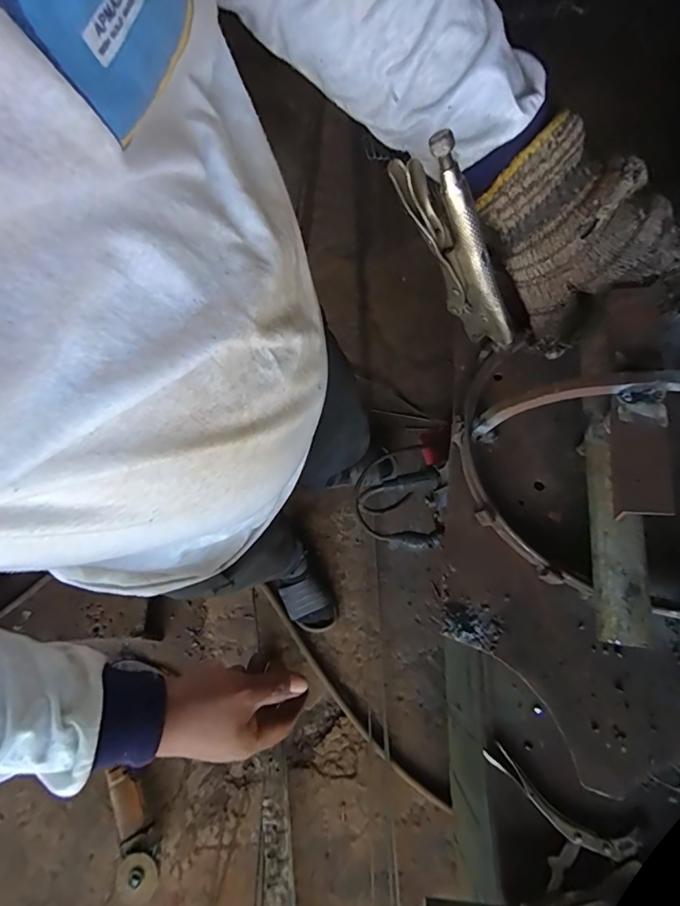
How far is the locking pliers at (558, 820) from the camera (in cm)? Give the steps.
Opposite edges: (482, 752), (637, 852)
True span across the view ≈ 21.8 cm
Span in pixels = √((637 - 482)² + (852 - 752)²) = 184 px
Focal length ≈ 470 px
Depth = focal length · true span / span in pixels = 470 · 21.8 / 184 = 55.7 cm
